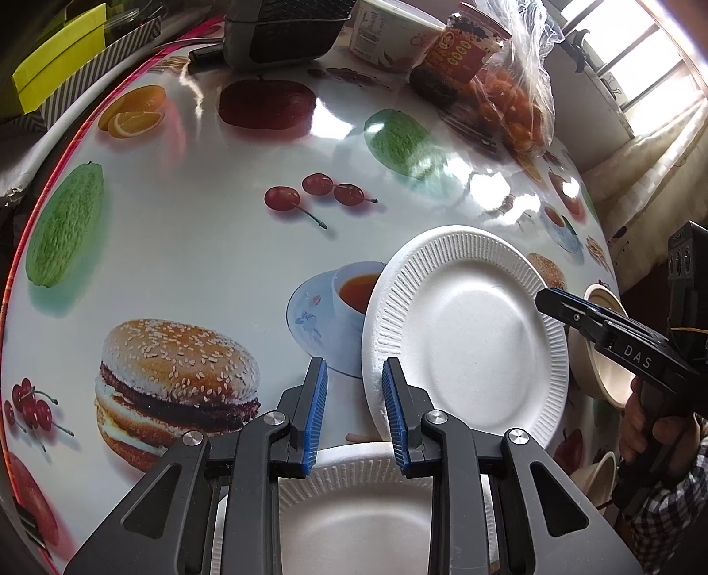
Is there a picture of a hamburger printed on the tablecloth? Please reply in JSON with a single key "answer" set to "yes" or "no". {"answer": "yes"}
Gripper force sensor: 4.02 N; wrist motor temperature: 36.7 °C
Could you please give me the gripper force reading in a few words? 4.02 N
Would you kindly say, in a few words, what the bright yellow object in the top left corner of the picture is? A yellow box
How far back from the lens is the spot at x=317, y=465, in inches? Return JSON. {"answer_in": 3.8}
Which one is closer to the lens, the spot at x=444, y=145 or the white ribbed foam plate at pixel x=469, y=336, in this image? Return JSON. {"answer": "white ribbed foam plate at pixel x=469, y=336"}
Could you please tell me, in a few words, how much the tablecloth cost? Can't tell from the photo
